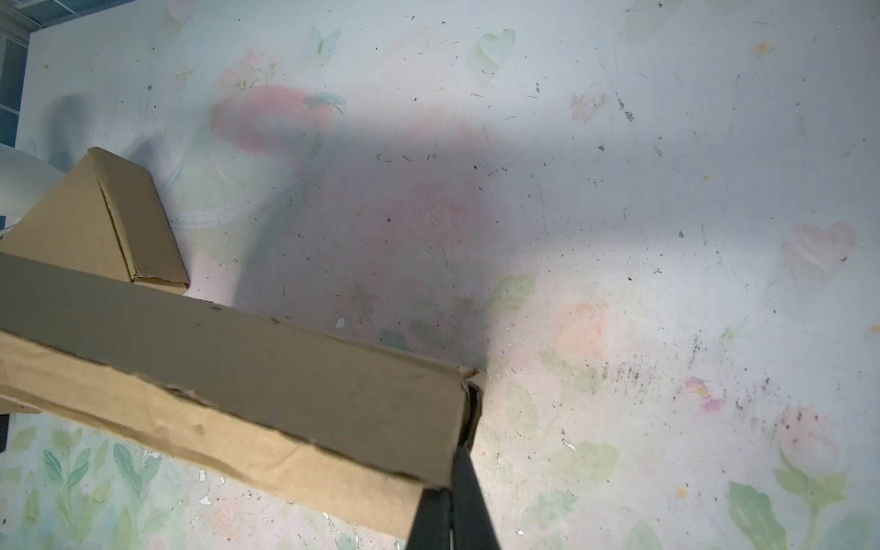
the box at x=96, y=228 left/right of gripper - left
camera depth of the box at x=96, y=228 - 12.9 in
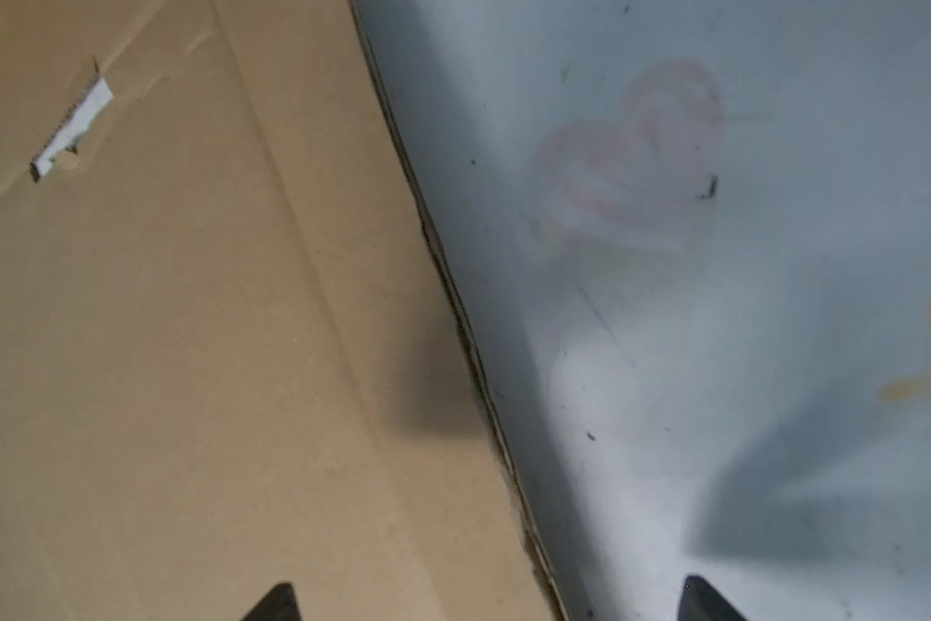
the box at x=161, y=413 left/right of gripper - left
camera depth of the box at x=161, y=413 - 6.9 in
